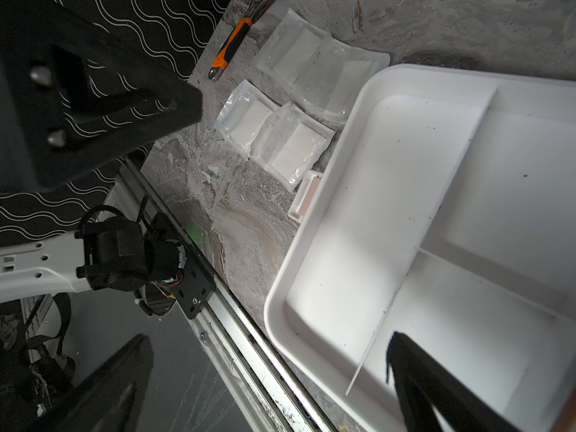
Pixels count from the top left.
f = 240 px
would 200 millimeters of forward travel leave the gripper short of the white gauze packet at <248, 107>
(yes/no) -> Yes.
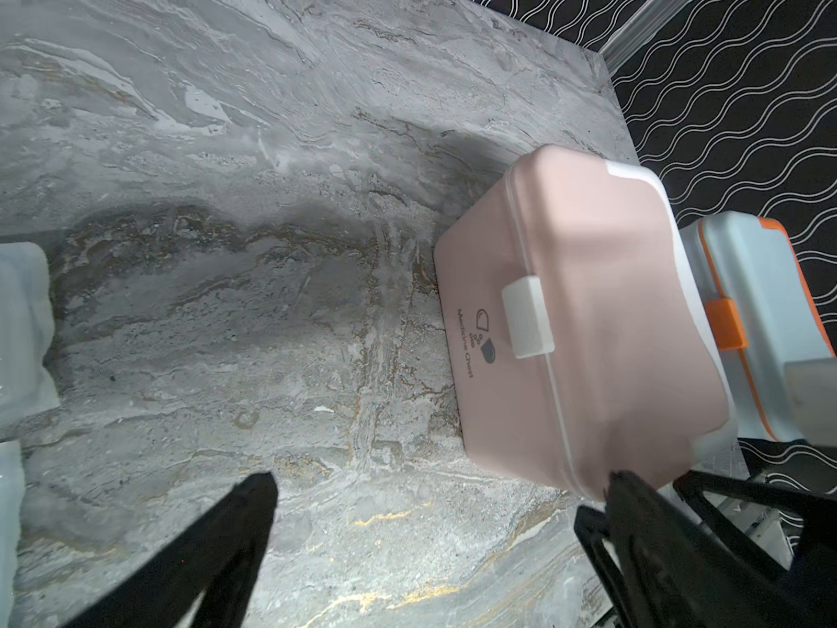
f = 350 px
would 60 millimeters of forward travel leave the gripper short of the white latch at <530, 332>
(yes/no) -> Yes.
